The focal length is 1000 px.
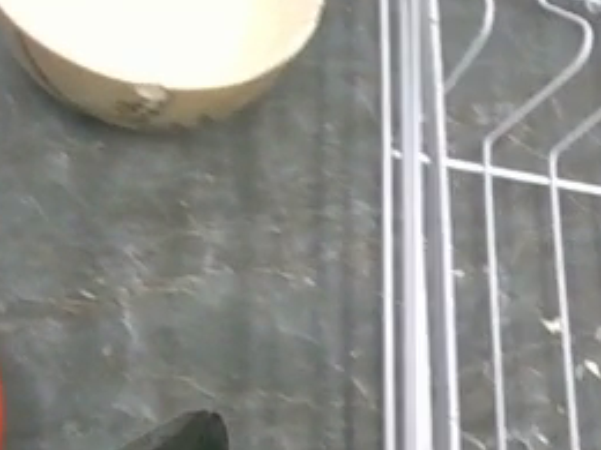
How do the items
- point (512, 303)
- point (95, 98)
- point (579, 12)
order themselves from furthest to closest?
point (579, 12), point (512, 303), point (95, 98)

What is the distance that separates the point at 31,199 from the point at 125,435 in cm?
9.2

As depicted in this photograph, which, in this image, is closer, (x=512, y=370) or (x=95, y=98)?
(x=95, y=98)

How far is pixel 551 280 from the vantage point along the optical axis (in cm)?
42.2

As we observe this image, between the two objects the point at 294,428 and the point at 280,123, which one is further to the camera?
the point at 280,123

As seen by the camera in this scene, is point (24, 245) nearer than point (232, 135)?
Yes

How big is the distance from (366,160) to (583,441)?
0.148 metres

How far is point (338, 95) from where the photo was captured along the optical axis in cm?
43.9

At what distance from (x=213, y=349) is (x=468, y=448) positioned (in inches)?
4.02

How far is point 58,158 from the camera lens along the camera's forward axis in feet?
1.294

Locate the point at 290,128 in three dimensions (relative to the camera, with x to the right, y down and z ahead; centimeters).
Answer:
(-0.2, -3.9, 42.5)

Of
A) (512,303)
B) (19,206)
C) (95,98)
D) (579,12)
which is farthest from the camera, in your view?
(579,12)

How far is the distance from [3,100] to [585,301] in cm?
24.2

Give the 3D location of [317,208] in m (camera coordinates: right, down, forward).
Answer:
(0.008, -0.006, 0.411)

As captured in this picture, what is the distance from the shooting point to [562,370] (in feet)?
1.323

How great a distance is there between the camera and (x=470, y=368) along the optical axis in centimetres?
39.3

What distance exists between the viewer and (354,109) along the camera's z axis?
43.8 cm

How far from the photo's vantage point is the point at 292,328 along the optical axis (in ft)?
1.259

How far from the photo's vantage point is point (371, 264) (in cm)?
40.5

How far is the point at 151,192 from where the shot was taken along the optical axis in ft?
1.301

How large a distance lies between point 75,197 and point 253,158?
0.226 ft

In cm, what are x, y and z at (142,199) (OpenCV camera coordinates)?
(-5.6, -0.9, 39.5)
